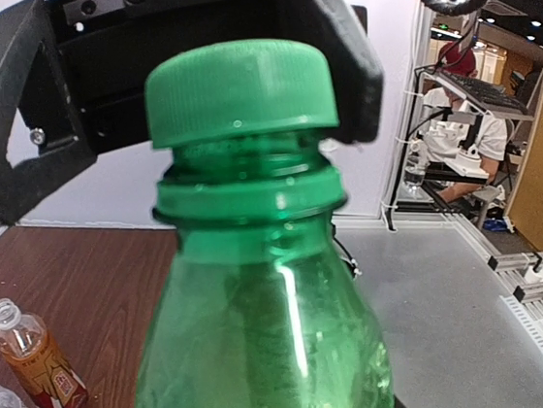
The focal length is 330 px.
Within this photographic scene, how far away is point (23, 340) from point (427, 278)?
67.9cm

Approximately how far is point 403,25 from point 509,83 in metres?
3.057

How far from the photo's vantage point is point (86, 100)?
0.109 metres

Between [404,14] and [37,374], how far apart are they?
869 mm

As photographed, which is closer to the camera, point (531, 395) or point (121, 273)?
point (531, 395)

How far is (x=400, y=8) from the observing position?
0.584 meters

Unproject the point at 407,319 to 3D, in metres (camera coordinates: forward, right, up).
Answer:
(0.507, 0.237, -0.197)

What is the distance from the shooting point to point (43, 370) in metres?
0.259

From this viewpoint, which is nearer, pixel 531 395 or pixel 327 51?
pixel 327 51

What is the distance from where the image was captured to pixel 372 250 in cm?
69.2

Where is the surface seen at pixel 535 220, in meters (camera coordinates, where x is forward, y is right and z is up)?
(2.115, 2.210, -0.102)

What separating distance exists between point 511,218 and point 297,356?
3236mm

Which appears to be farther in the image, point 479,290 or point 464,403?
point 479,290

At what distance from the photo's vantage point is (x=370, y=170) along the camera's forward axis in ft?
2.484

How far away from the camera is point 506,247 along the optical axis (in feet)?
6.784

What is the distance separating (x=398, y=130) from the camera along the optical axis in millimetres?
712

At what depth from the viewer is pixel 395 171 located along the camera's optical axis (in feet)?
2.447
